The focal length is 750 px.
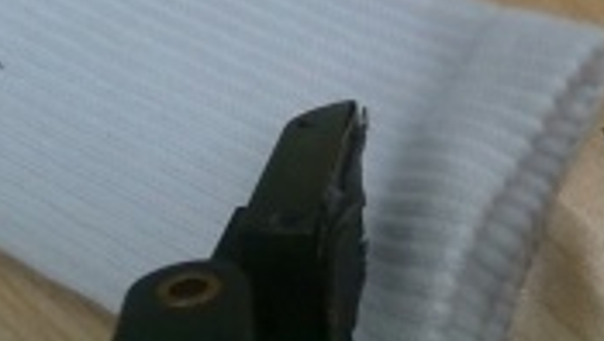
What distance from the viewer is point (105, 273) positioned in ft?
0.40

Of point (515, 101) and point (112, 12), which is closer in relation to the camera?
point (515, 101)

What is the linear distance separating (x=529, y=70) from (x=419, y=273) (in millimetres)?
36

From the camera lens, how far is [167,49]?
0.14 m

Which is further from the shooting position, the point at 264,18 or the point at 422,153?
the point at 264,18

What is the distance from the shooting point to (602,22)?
5.30 inches

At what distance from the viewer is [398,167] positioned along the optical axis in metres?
0.12

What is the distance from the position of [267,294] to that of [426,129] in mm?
52

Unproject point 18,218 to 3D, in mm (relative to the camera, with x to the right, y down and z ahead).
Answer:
(-44, 7, 128)

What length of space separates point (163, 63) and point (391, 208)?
0.163ft

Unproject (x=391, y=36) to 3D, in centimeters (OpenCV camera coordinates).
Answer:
(1.6, -2.4, 12.9)

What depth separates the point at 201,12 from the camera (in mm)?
138

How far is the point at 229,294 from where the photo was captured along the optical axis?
0.231ft

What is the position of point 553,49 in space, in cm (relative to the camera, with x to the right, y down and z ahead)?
(3.9, -1.9, 11.1)

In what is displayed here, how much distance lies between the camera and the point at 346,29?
0.13m

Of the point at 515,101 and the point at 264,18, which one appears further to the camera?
the point at 264,18

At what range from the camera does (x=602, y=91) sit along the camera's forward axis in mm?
113

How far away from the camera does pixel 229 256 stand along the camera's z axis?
7.9 centimetres

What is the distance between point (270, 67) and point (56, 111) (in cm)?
3.6

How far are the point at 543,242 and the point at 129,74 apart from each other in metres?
0.08

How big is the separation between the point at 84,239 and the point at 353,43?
5.4cm
